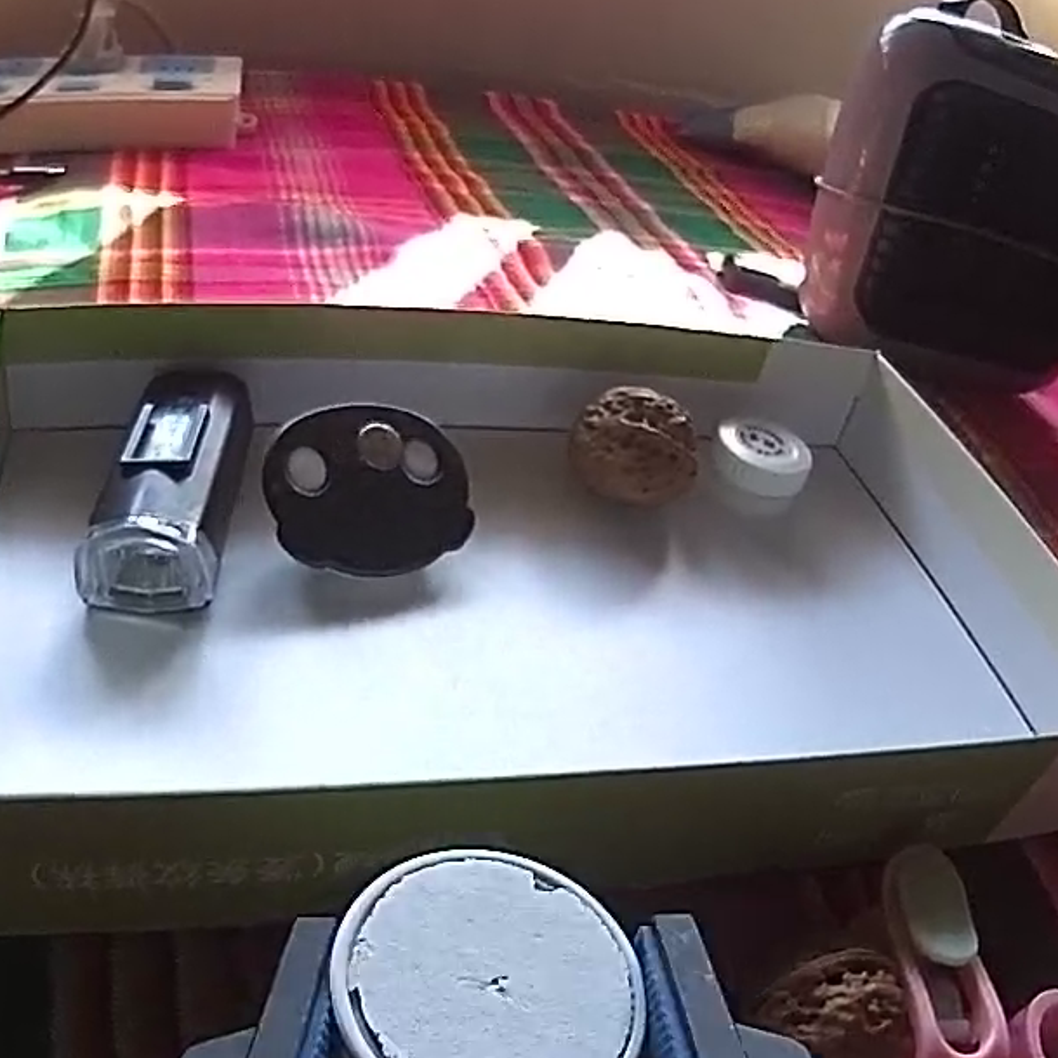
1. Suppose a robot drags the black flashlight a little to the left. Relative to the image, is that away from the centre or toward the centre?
away from the centre
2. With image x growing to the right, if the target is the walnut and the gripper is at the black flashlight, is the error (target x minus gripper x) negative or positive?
positive
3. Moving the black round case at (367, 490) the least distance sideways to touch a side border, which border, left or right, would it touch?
left
